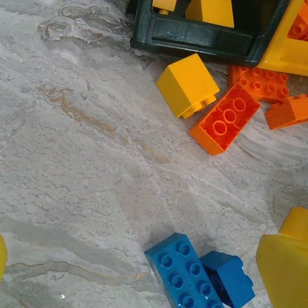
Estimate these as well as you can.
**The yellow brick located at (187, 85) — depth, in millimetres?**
205 mm

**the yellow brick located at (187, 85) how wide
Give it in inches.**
1.7 in

